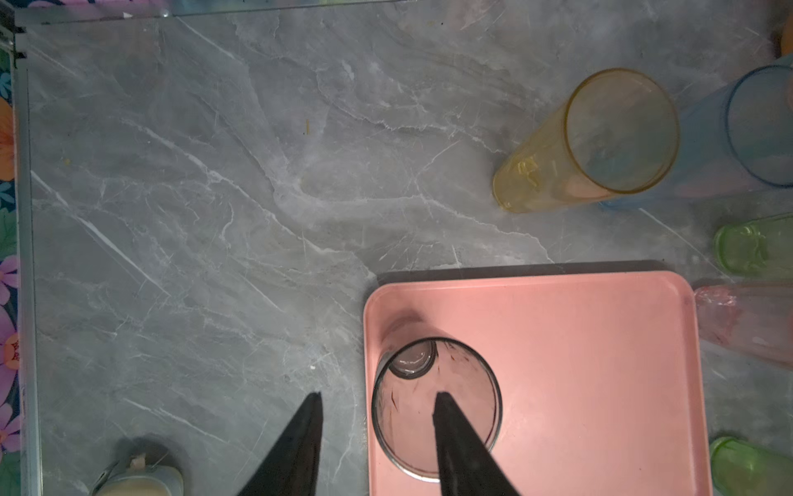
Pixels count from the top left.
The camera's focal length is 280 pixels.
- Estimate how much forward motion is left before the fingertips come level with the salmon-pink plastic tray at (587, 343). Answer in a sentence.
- Projected onto the approach axis, the distance from the fingertips to the salmon-pink plastic tray at (587, 343) comes to 17.7 centimetres.
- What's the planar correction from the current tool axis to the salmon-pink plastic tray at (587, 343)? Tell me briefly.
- Go 23.5 centimetres right and 14.7 centimetres down.
